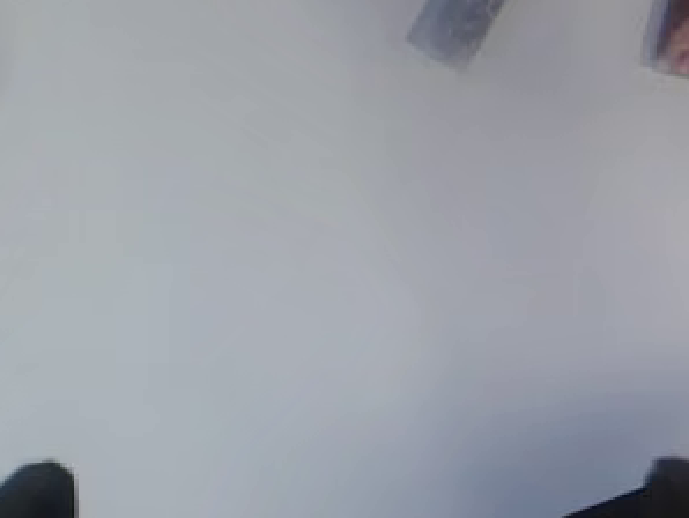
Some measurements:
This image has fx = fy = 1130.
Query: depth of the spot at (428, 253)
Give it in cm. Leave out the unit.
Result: 32.8
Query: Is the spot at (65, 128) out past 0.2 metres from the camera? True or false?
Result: True
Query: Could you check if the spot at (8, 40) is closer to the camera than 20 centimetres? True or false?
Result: False
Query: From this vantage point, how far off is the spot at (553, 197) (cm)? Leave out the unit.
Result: 33.6
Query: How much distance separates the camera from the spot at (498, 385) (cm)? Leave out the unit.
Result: 33.9
